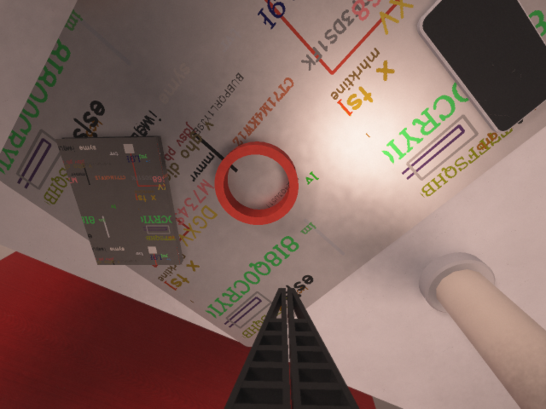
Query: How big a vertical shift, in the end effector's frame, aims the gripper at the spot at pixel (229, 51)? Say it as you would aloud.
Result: Up: one hundred forty-six millimetres.
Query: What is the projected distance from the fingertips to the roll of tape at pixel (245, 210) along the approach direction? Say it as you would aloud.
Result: One hundred ninety-six millimetres.
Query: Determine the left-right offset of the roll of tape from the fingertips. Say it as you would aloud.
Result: Left: forty-five millimetres.
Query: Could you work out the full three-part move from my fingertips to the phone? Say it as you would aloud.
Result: Right: two hundred three millimetres, up: one hundred thirty-eight millimetres and forward: one hundred eighty-eight millimetres.
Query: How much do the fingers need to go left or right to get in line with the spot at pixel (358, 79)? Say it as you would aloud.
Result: Right: eighty millimetres.
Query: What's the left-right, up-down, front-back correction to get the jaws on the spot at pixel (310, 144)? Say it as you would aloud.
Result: Right: thirty-three millimetres, up: fifty-two millimetres and forward: two hundred three millimetres.
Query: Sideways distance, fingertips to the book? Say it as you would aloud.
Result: Left: one hundred ninety-seven millimetres.
